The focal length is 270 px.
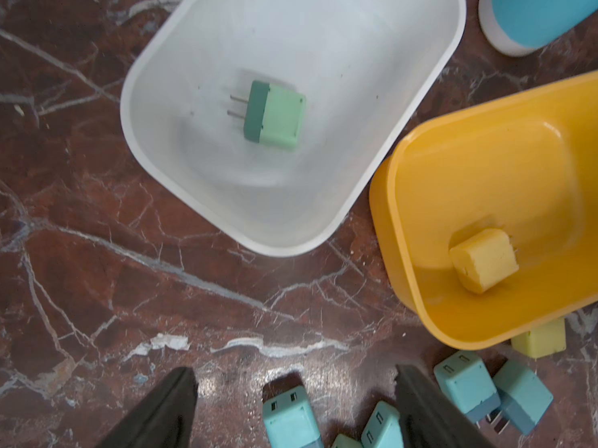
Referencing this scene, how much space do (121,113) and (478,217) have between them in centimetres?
31.2

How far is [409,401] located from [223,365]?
0.643 ft

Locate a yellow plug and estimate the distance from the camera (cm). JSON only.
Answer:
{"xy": [485, 260], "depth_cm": 24.3}

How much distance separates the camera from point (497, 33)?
10.50 inches

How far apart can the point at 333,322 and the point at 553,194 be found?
261mm

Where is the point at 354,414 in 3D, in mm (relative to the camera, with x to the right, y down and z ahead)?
(52, 169, 256)

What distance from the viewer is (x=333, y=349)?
9.97 inches

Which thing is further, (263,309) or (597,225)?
(597,225)

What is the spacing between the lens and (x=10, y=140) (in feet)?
0.702

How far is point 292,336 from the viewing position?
0.248 metres

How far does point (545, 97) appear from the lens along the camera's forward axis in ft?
0.733

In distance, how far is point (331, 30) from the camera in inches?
9.92

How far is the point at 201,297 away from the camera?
0.235 m

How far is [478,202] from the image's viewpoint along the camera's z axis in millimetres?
273

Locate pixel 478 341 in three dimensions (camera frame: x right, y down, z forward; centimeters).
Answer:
(13.3, 8.2, 20.3)

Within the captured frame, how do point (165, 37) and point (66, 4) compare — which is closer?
point (165, 37)

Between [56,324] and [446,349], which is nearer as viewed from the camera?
[56,324]

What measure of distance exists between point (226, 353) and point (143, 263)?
0.103m

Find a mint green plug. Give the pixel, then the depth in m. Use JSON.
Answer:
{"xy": [277, 116], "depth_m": 0.217}
